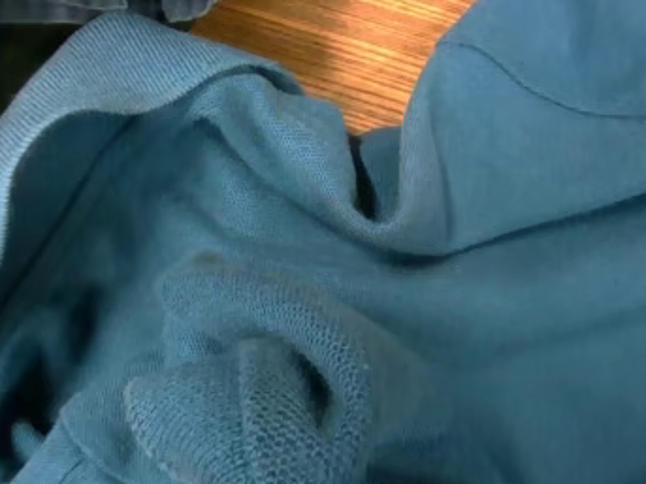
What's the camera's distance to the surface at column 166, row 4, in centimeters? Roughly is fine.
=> 19 cm.
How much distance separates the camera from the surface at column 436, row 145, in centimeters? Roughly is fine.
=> 21 cm.
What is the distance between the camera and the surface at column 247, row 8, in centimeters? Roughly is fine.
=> 23 cm.
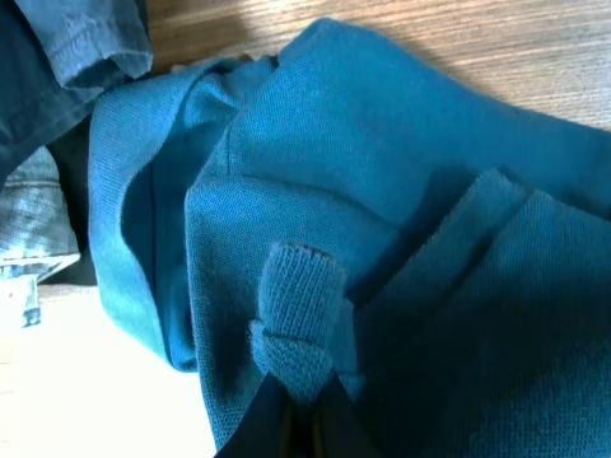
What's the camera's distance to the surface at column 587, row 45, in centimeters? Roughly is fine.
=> 20 cm.
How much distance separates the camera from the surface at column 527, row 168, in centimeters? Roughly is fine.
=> 19 cm.
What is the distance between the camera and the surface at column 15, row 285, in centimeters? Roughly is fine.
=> 21 cm.
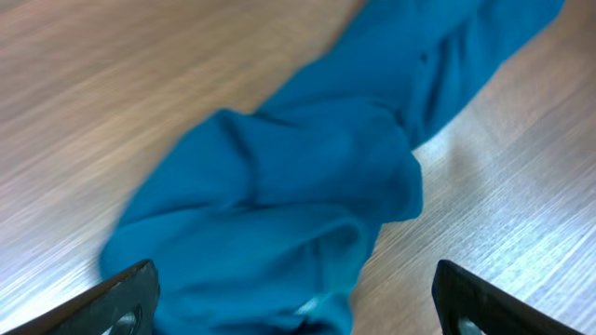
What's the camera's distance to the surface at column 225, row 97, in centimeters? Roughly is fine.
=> 28 cm.
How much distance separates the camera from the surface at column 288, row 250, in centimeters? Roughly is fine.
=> 23 cm.
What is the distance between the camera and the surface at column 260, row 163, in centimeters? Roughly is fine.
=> 25 cm.
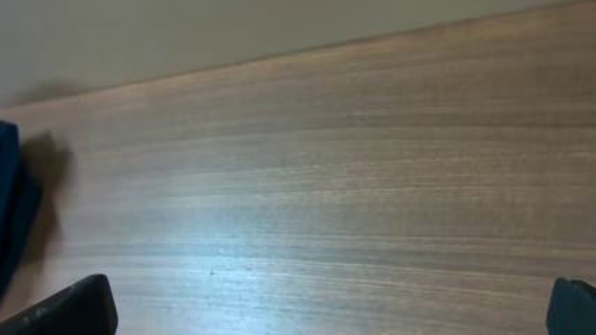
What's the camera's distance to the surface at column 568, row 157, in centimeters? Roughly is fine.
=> 34 cm.
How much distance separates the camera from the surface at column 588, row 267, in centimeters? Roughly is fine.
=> 31 cm.
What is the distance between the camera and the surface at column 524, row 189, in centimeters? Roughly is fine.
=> 35 cm.
